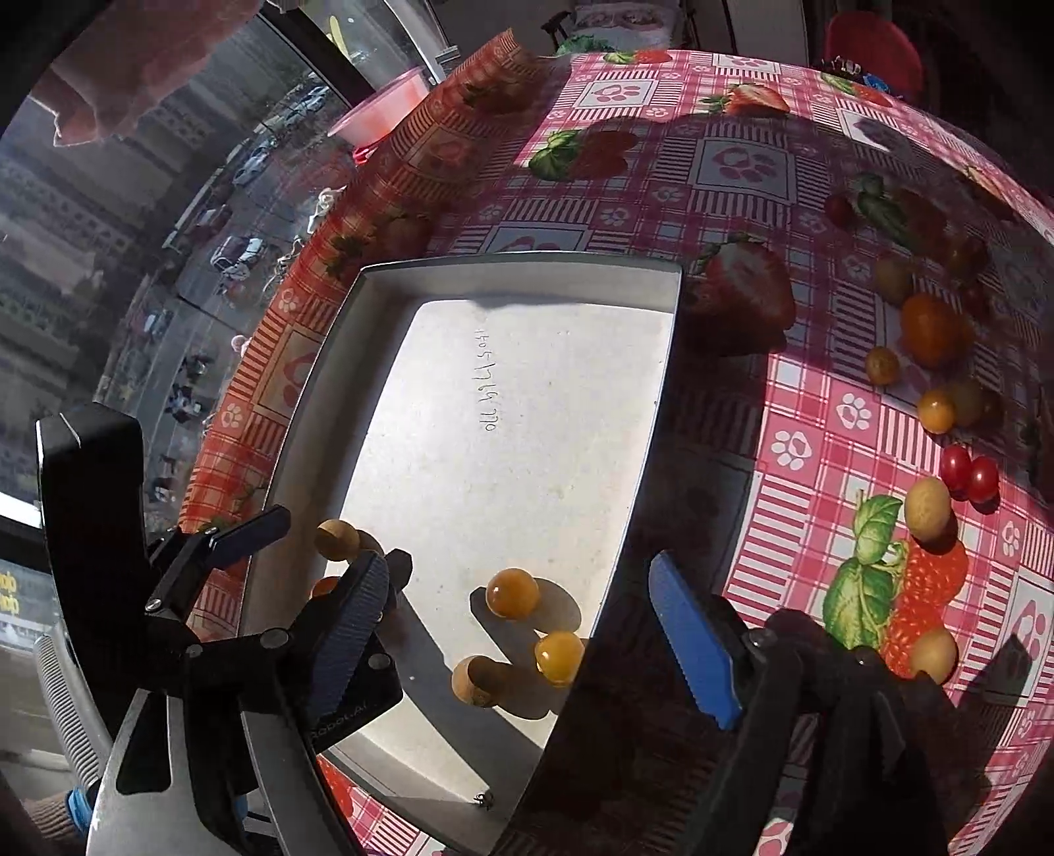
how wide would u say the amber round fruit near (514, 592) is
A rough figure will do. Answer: 0.02 m
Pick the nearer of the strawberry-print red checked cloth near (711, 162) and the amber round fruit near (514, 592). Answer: the amber round fruit
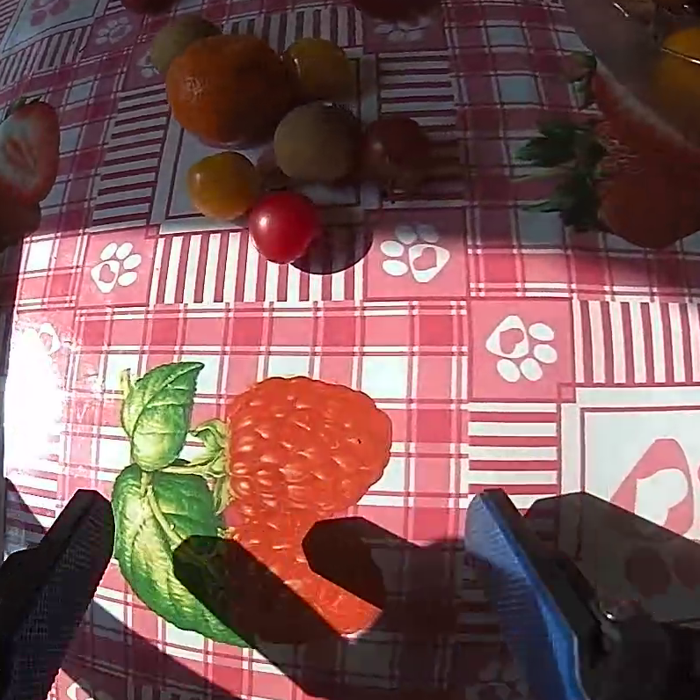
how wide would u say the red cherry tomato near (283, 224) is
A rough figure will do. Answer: 0.02 m
